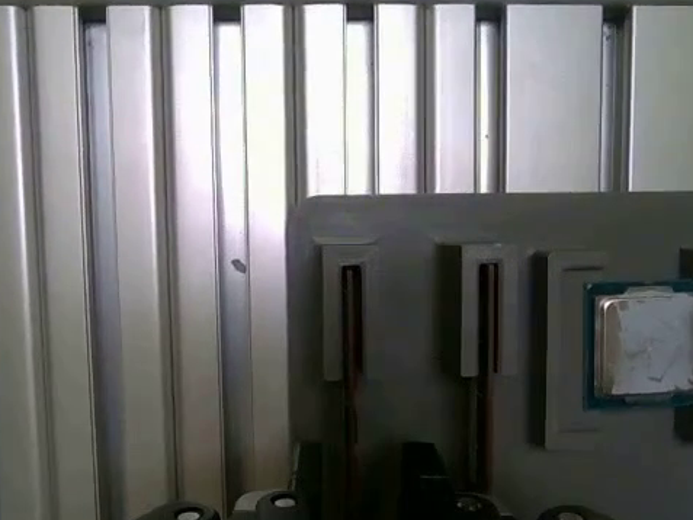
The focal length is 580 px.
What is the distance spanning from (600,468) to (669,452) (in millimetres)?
22

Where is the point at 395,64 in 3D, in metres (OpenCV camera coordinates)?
(0.015, -0.059, 0.177)

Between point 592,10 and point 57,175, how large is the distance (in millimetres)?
170

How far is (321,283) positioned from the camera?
0.537 ft

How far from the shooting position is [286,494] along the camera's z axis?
0.394ft

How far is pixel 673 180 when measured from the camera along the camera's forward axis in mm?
184

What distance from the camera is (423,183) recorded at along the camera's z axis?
17.8cm

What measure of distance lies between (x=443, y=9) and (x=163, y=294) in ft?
0.40

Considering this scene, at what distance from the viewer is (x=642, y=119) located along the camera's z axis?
184 millimetres

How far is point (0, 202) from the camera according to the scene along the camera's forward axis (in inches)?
6.57

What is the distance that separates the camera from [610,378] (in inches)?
6.60

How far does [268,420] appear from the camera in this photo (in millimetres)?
175

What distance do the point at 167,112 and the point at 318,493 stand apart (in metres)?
0.12

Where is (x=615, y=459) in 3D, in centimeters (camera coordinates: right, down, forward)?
(8.4, 6.2, 18.0)

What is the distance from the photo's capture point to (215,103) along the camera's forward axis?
0.569ft

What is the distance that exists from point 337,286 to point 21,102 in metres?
0.11

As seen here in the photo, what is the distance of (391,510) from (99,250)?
0.12 meters

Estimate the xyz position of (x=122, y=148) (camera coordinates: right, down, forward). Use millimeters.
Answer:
(-67, -33, 170)
